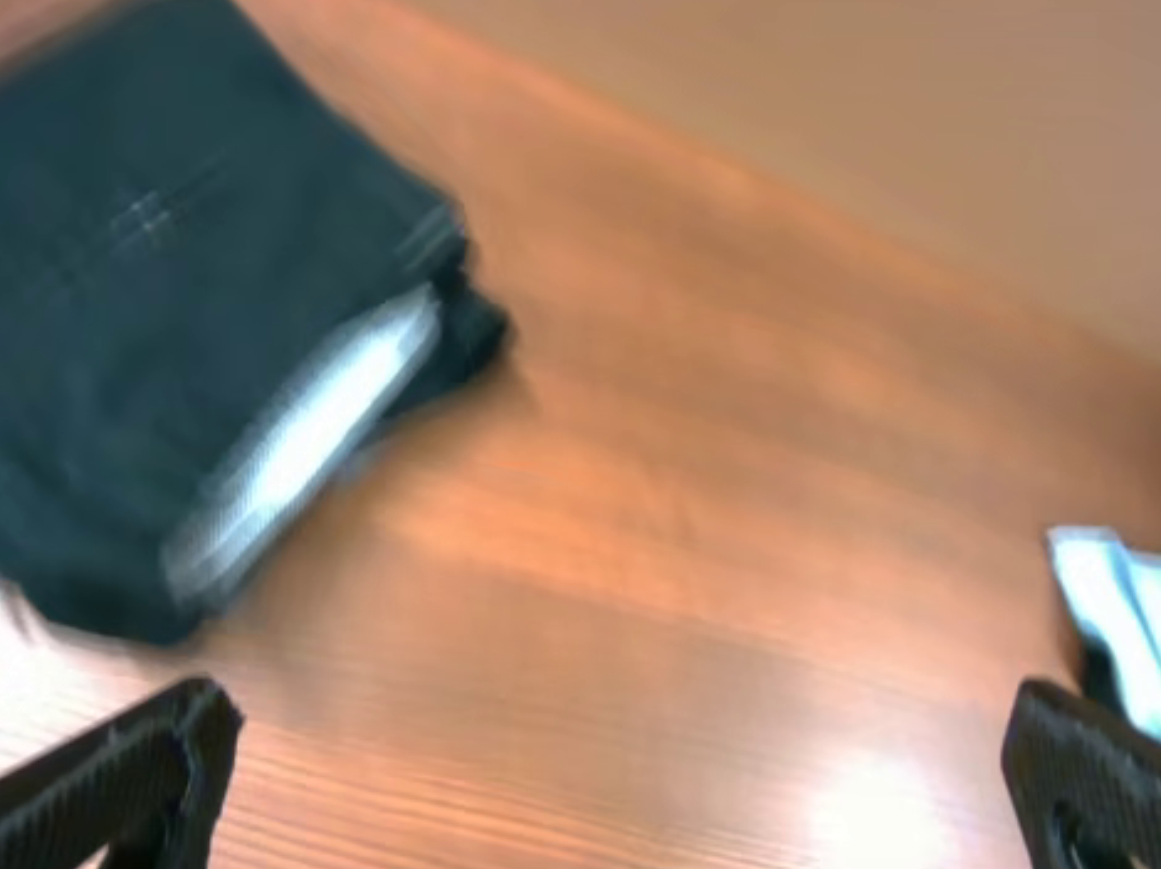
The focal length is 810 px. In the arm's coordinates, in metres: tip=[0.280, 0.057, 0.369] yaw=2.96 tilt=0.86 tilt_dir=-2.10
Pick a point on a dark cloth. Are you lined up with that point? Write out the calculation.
Dark cloth: at (119, 233)
Spot straight below the gripper: (360, 709)
Gap right in the picture: about -0.132 m
Gap up in the picture: about 0.193 m
Picture right, in the arm's axes = (cos(yaw), sin(yaw)) = (cos(2.96), sin(2.96)) = (-0.984, 0.181)
Picture up, in the arm's axes = (-sin(yaw), cos(yaw)) = (-0.181, -0.984)
Move = gap right * picture right + gap up * picture up = -0.132 * (-0.984, 0.181) + 0.193 * (-0.181, -0.984) = (0.095, -0.214) m
New position = tip + move = (0.280, 0.057) + (0.095, -0.214) = (0.375, -0.157) m
Length of the move = sqrt(0.095^2 + (-0.214)^2) = 0.234 m
Lined up (within 0.02 m)? 0.234 >= 0.02, so no
